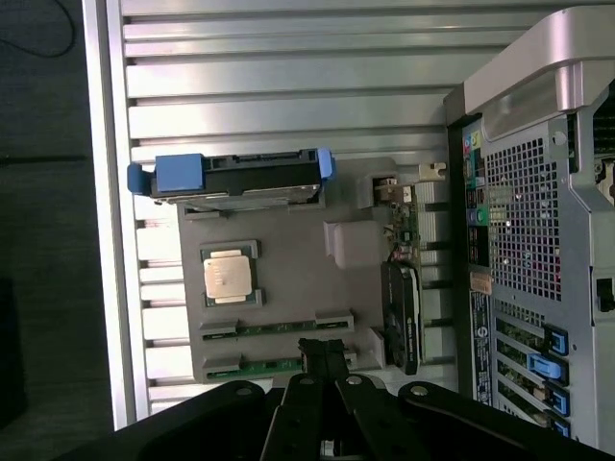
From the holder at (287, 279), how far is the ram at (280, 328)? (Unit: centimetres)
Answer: 4.8 centimetres
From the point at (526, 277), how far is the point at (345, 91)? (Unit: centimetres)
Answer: 23.9 centimetres
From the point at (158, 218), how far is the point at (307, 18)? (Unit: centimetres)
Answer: 24.9 centimetres
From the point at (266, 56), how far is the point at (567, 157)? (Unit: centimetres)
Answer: 27.9 centimetres
